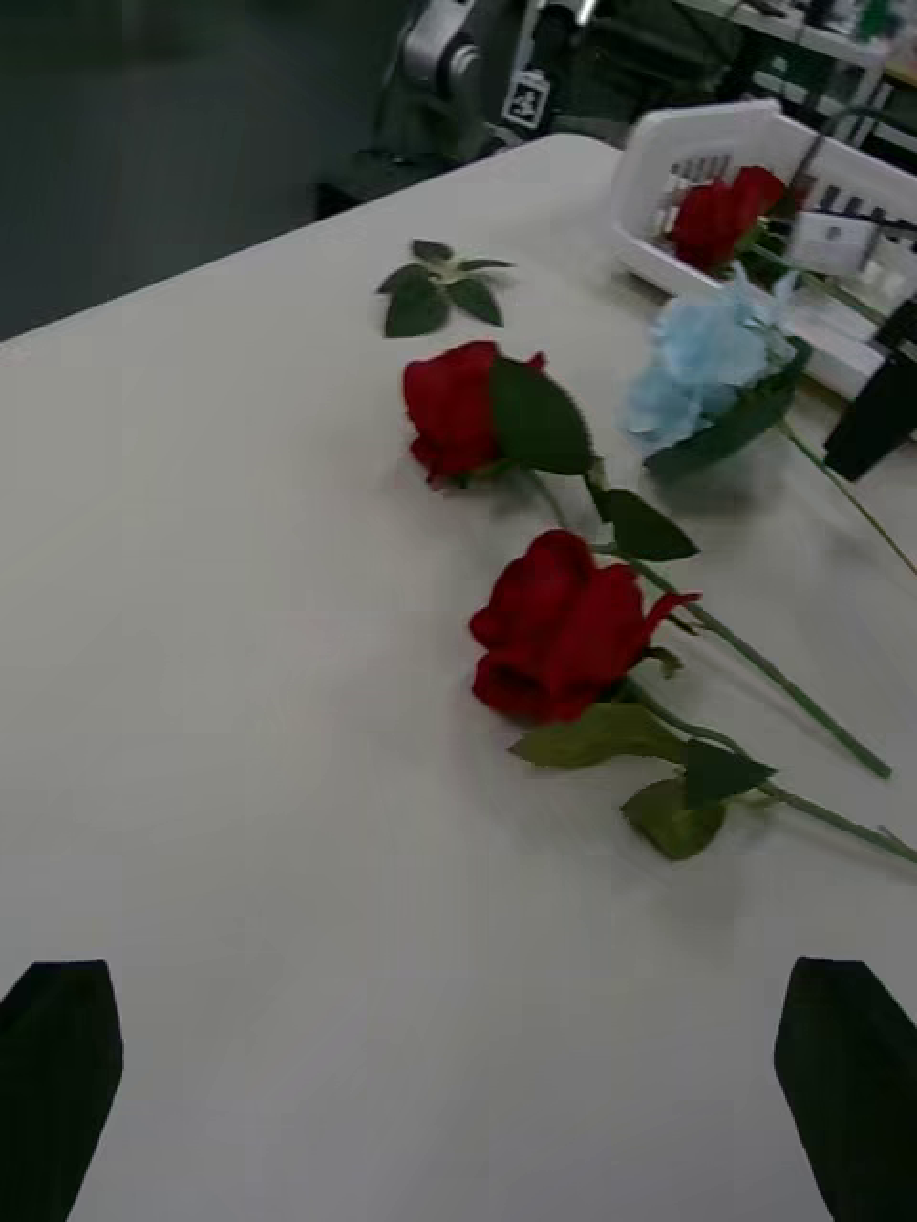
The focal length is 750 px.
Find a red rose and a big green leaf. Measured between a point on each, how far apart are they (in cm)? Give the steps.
Red rose: pixel (553, 631), depth: about 28.9 cm
Big green leaf: pixel (530, 417), depth: about 37.2 cm
Gap in the image plane: about 10.4 cm
Depth gap = 37.2 - 28.9 = 8.3 cm
Straight-line distance = sqrt(gap in the image plane^2 + depth gap^2) = sqrt(10.4^2 + 8.3^2) = 13.3 cm
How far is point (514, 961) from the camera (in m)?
0.26
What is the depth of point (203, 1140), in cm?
21.1
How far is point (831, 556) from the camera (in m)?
0.46
